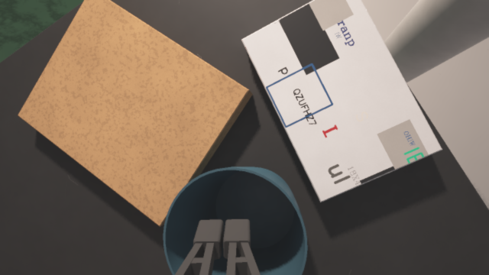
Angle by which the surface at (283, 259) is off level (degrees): 85
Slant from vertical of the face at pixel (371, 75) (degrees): 90
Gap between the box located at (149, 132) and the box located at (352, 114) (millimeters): 12
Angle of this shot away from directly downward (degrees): 10
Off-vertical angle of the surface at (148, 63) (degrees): 90
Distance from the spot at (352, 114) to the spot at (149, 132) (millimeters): 164
